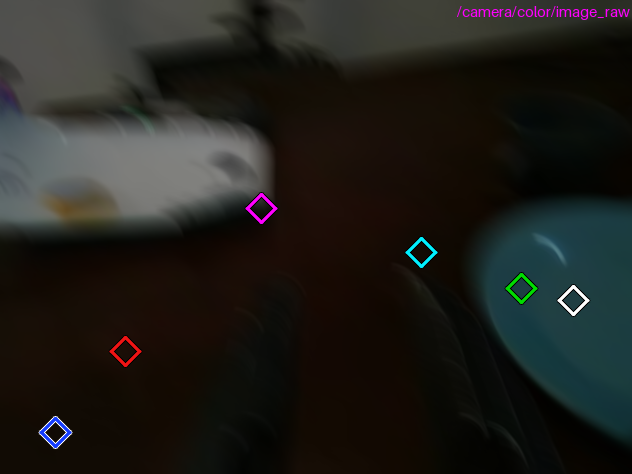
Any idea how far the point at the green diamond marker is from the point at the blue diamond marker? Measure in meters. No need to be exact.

0.28 meters.

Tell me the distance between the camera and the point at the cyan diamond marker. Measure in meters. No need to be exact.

0.32 meters.

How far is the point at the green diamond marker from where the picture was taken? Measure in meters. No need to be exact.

0.28 meters.

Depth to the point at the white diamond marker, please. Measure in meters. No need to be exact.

0.27 meters.

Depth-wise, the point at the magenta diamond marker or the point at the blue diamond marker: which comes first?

The point at the blue diamond marker.

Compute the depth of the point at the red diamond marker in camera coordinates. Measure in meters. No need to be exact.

0.27 meters.

